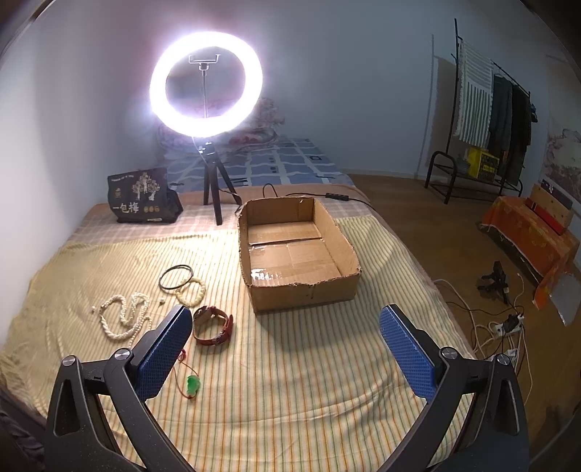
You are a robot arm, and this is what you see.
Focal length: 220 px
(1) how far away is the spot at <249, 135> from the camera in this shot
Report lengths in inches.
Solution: About 46 inches.
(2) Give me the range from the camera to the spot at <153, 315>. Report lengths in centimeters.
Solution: About 30 centimeters.
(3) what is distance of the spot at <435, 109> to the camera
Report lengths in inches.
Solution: About 58 inches.
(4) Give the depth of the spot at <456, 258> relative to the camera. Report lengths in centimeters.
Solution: About 93 centimeters.
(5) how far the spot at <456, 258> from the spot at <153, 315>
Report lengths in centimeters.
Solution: About 128 centimeters.
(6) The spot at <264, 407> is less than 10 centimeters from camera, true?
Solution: No.
